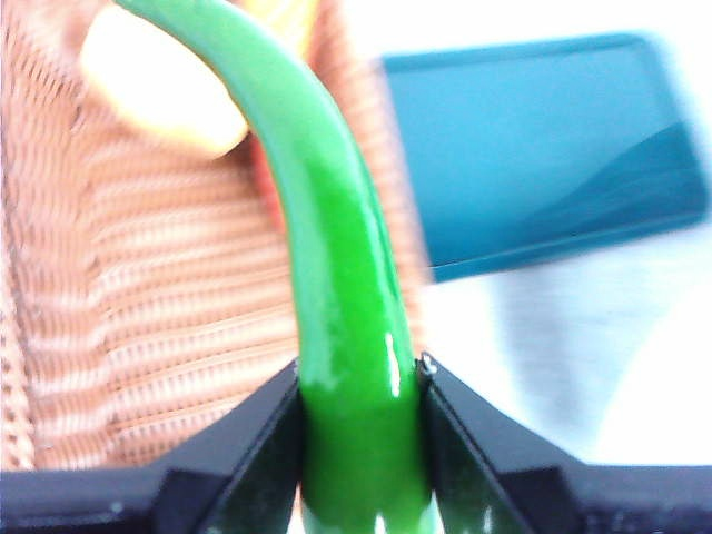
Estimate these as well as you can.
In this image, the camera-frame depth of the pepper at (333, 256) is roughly 10 cm.
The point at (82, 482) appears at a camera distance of 6 cm.
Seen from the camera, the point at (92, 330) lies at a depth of 27 cm.
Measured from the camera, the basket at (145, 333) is 28 cm away.
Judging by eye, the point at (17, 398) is 22 cm from the camera.
